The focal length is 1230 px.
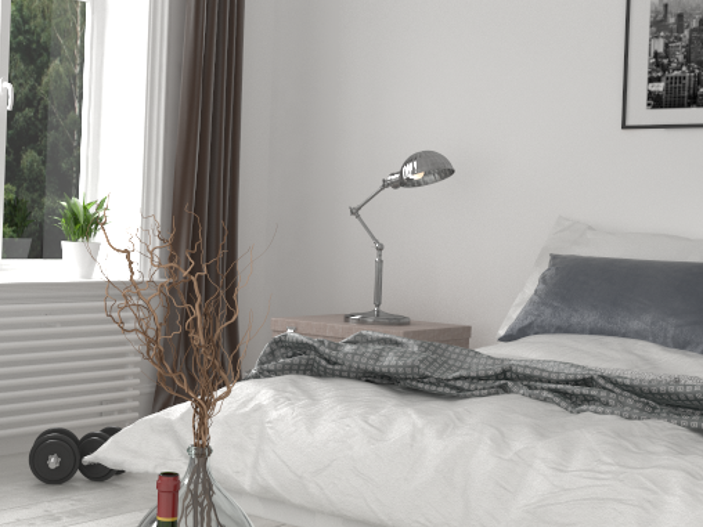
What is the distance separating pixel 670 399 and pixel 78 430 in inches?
112

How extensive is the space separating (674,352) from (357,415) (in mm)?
1484

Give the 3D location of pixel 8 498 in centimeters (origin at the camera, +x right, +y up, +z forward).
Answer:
(-113, -78, 400)

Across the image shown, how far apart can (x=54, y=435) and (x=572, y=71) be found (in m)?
2.51

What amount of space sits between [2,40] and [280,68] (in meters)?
1.45

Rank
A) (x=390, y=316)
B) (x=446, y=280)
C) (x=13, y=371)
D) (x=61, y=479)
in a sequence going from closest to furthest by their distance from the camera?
(x=61, y=479) < (x=13, y=371) < (x=390, y=316) < (x=446, y=280)

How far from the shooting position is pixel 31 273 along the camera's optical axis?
5203 millimetres

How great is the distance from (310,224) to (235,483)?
2919mm

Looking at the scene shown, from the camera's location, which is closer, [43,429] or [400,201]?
[43,429]

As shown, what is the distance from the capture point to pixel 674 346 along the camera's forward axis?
411 centimetres

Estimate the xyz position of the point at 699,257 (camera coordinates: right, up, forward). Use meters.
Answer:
(1.23, 0.02, 4.47)

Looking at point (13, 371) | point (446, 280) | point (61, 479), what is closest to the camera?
point (61, 479)

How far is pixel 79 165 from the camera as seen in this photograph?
5441 mm

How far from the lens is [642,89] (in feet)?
16.0

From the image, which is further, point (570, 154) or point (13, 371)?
point (570, 154)

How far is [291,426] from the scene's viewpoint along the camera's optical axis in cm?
298

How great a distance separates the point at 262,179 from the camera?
5.94 m

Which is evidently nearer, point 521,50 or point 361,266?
point 521,50

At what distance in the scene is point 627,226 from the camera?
16.2ft

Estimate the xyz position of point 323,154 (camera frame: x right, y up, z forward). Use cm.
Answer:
(-14, 52, 578)

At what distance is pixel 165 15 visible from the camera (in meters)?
5.33

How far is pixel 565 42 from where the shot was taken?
508cm

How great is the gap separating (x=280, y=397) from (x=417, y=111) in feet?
8.66
